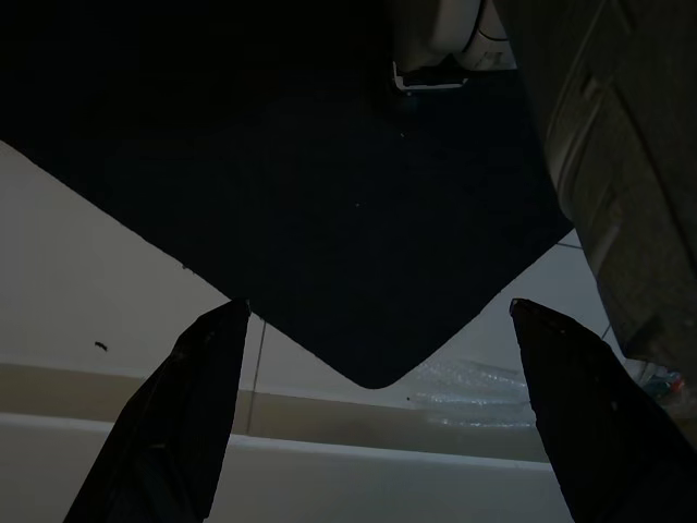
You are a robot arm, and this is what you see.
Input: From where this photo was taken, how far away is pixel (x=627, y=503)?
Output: 2.7 inches
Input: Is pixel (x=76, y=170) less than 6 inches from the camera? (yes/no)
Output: No
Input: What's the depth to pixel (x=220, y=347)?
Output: 3.4 inches
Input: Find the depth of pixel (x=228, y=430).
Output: 3.6 inches
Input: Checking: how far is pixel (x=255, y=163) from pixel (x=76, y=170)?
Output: 5.1 inches
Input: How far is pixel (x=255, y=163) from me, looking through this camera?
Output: 13.8 inches
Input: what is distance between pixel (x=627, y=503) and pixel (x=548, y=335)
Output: 1.2 inches
